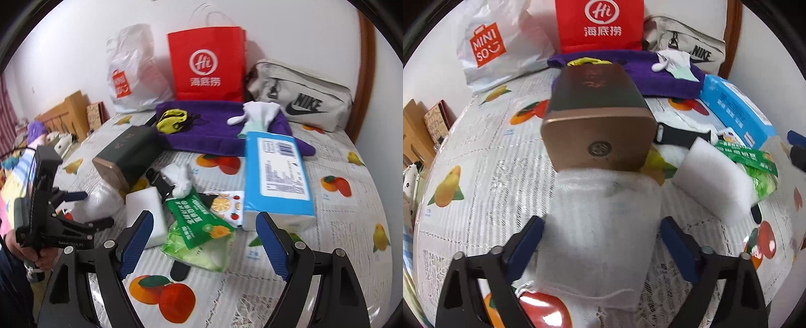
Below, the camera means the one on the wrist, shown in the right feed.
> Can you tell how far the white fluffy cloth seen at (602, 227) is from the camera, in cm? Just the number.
11.4
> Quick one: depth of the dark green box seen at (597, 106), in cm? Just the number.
9.6
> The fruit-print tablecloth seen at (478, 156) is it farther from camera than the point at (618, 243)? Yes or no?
yes
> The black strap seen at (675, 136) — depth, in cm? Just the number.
16.2
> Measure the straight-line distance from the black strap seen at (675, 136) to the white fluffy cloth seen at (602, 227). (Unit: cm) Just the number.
13.0
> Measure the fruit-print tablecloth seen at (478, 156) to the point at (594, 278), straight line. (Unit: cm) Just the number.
19.5
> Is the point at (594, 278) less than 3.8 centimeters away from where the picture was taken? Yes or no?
no
